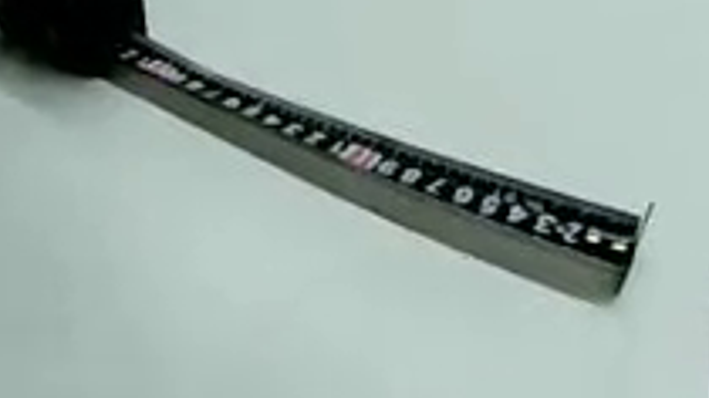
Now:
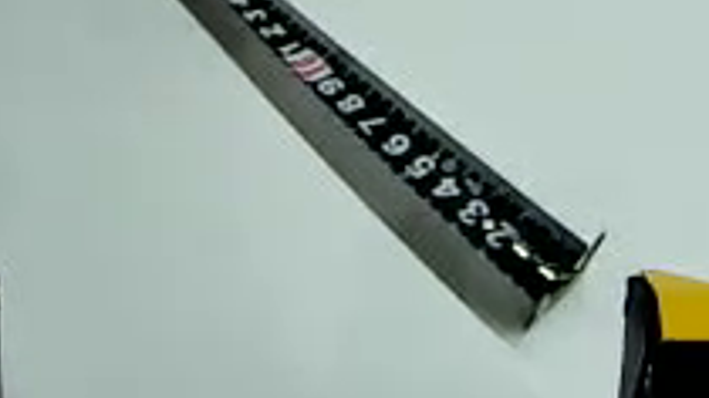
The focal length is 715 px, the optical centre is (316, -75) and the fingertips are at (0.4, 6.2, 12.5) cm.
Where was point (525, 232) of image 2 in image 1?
[590, 224]
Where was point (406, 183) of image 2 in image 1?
[486, 221]
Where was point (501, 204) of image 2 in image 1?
[562, 211]
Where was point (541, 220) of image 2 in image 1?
[598, 212]
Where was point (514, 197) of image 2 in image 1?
[571, 202]
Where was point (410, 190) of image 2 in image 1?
[490, 224]
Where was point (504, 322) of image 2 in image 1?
[593, 292]
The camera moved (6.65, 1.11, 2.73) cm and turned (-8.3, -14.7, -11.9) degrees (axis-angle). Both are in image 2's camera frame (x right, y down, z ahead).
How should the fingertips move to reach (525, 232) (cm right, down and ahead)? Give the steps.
In image 1: (590, 224)
Lens distortion: large, but it mostly cancels out here
With the camera's turn undone = (590, 224) rotated by (8.3, 14.7, 11.9) degrees = (737, 211)
Parallax in x = 737 − 525 = 212 px
Pixels from centre = 737 − 316 = 421 px
Depth = (focal length × move right − pixels from centre × move ahead) ÷ parallax = (715 × 6.65 − 421 × 2.73) ÷ 212 = (4754.75 − 1149.33) ÷ 212 = 3605.42 ÷ 212 = 17.0 cm
Right of the camera ≈ 5.5 cm
Down from the camera ≈ 8.1 cm
Offset = (right, down, depth) − fingertips = (5.5, 8.1, 17.0) − (0.4, 6.2, 12.5) = (5.1, 1.9, 4.5) cm
Would closing now pinch that exact spot? no
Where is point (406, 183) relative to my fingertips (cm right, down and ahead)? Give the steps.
In image 1: (486, 221)
Lens distortion: large, but it mostly cancels out here
With the camera's turn undone = (486, 221) rotated by (8.3, 14.7, 11.9) degrees = (621, 174)
Parallax in x = 621 − 406 = 215 px
Pixels from centre = 621 − 316 = 305 px
Depth = (focal length × move right − pixels from centre × move ahead) ÷ parallax = (715 × 6.65 − 305 × 2.73) ÷ 215 = (4754.75 − 832.65) ÷ 215 = 3922.1 ÷ 215 = 18.2 cm
Right of the camera ≈ 2.4 cm
Down from the camera ≈ 6.9 cm
Offset = (right, down, depth) − fingertips = (2.4, 6.9, 18.2) − (0.4, 6.2, 12.5) = (2.0, 0.7, 5.7) cm
Would closing now pinch that exact spot? no
